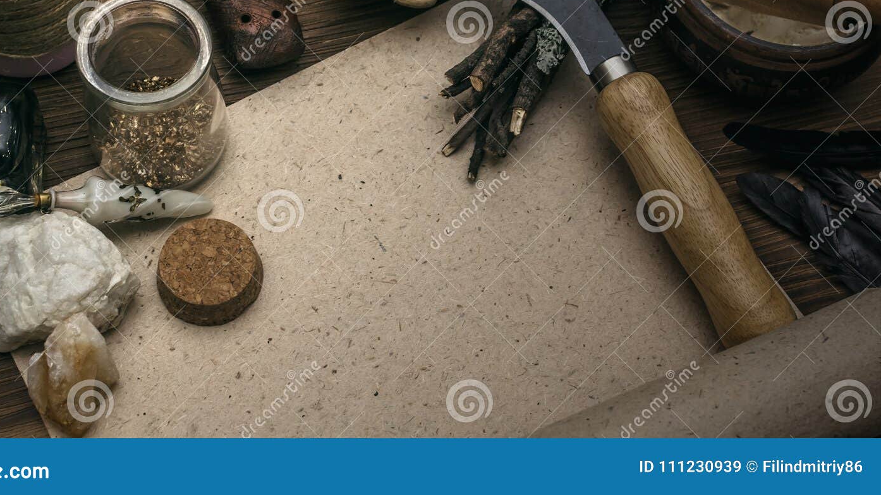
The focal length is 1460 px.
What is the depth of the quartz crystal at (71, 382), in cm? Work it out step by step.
Edges: (38, 413), (107, 344)
True size: about 3.9 cm
Apparent size = sqrt((107 - 38)^2 + (413 - 344)^2) = 98 px
Depth = focal length * true size / apparent size = 1460 * 3.9 / 98 = 58.1 cm
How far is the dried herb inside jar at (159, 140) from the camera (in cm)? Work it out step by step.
Edges: (99, 165), (226, 123)
True size: about 5.7 cm
Apparent size = sqrt((226 - 99)^2 + (165 - 123)^2) = 134 px
Depth = focal length * true size / apparent size = 1460 * 5.7 / 134 = 62.1 cm
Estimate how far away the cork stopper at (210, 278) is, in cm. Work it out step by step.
Edges: (207, 217), (206, 326)
True size: about 4.6 cm
Apparent size = sqrt((207 - 206)^2 + (326 - 217)^2) = 109 px
Depth = focal length * true size / apparent size = 1460 * 4.6 / 109 = 61.6 cm
